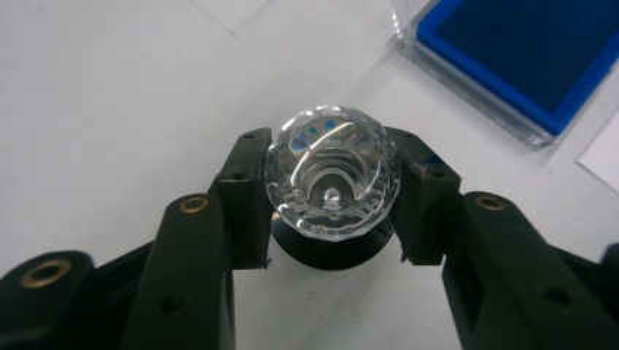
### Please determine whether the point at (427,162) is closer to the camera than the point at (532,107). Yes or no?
Yes

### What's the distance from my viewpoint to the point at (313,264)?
108 millimetres

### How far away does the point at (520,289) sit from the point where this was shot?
53 millimetres

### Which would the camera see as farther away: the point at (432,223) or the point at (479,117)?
The point at (479,117)

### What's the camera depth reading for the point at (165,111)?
166 millimetres

